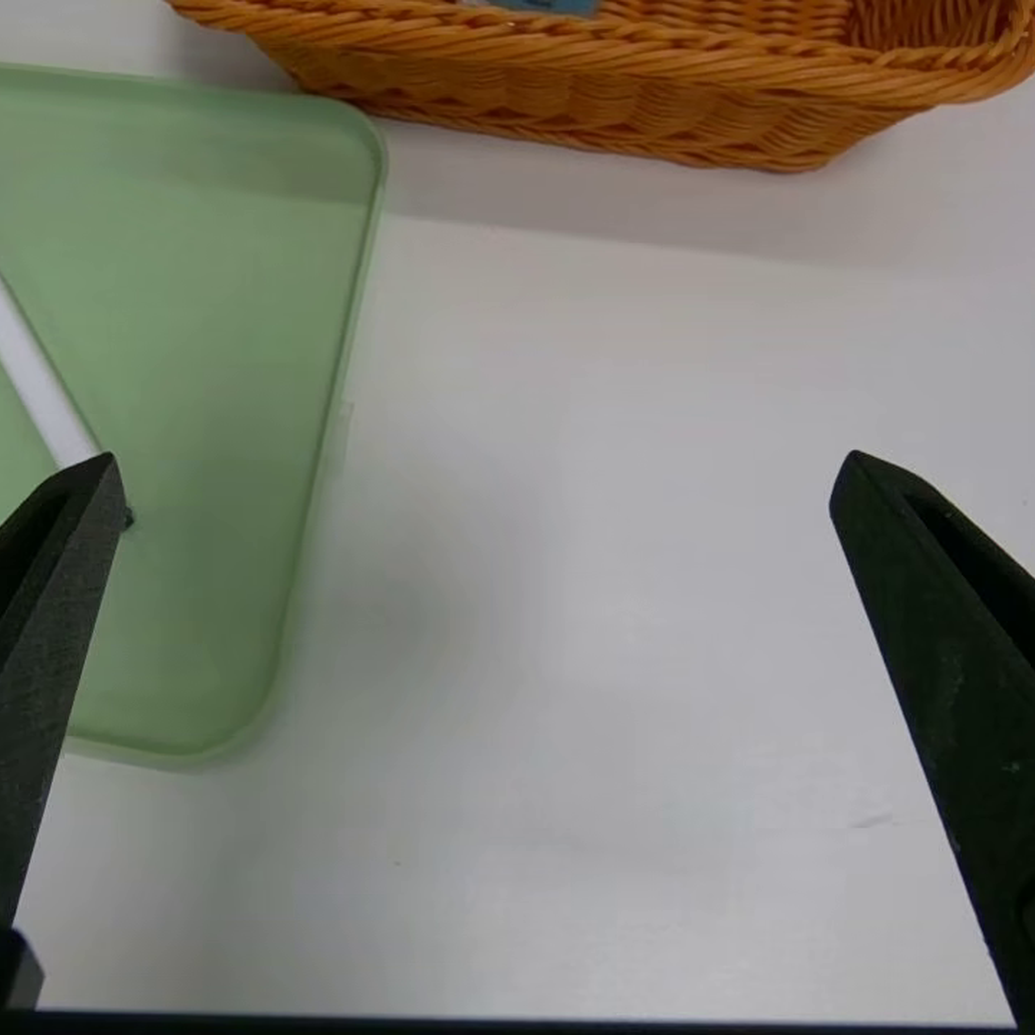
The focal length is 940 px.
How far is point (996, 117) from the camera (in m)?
0.38
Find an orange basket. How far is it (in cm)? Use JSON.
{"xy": [753, 84], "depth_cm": 29.5}
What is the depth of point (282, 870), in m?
0.31
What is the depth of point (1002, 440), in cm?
33.9
